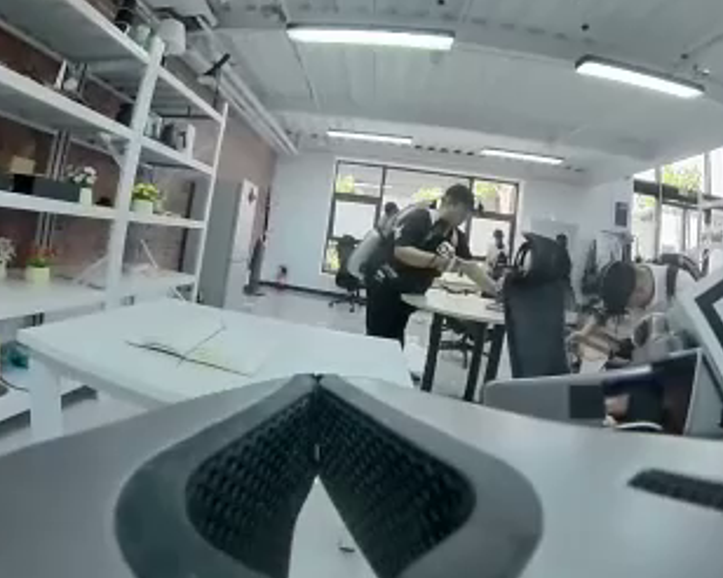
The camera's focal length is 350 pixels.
(1) Give the 3D distance separating the surface at (92,414) and the open notebook at (193,346).
Solution: approx. 4.3 feet
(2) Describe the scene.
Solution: This is a bright indoor workspace with white tables, white shelves holding small potted plants on the left, and large windows at the back. A person in dark clothes leans over a table in the middle, and more people are visible in the background. Dark gripper fingers fill the bottom foreground.
(3) depth of the surface at (38,297)
Solution: approx. 3.8 feet
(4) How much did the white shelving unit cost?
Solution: The photo can't show what the shelving unit cost, so I can't tell.
(5) What is the distance between the camera and the surface at (447,104)?
Solution: approx. 12.9 feet
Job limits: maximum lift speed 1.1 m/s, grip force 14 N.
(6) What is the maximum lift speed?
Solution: 1.1 m/s
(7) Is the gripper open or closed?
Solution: The gripper looks closed, with its fingertips meeting.
(8) Note to self: check how much farther the surface at (92,414) is from the camera than the open notebook at (193,346).
Solution: approx. 2.4 feet
